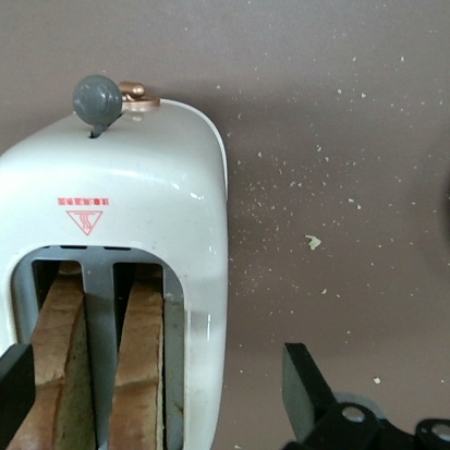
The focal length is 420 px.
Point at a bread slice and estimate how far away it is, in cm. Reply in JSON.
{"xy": [135, 428], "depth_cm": 16.1}
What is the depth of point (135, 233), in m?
0.200
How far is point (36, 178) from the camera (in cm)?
19.5
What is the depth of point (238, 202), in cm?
36.3
